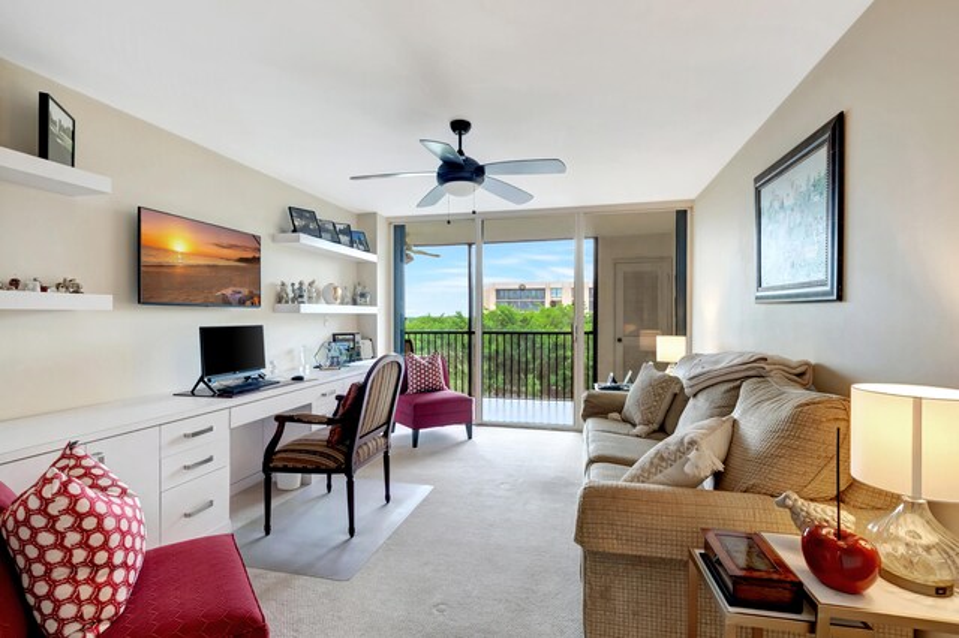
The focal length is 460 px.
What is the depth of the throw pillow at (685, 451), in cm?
164.5
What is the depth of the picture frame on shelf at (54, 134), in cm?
206.6
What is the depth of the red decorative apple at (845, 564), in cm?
108.0
